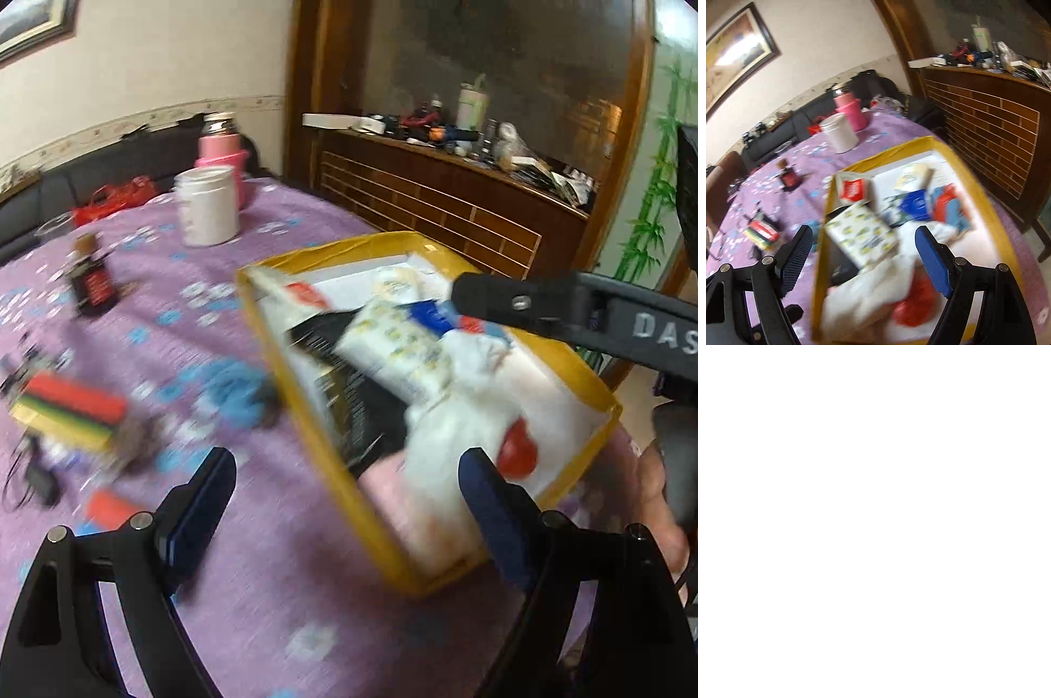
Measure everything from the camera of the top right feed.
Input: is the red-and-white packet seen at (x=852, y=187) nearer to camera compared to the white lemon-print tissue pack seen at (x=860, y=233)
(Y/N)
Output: N
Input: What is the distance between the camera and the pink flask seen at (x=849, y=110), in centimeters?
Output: That's 53 centimeters.
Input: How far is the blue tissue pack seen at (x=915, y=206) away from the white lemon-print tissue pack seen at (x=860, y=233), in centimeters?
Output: approx 9 centimeters
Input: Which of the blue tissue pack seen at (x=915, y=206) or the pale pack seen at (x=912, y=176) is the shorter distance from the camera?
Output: The nearer one is the blue tissue pack.
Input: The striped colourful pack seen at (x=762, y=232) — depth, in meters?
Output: Approximately 0.25 meters.
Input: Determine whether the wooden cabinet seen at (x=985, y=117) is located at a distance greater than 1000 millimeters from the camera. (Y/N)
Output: N
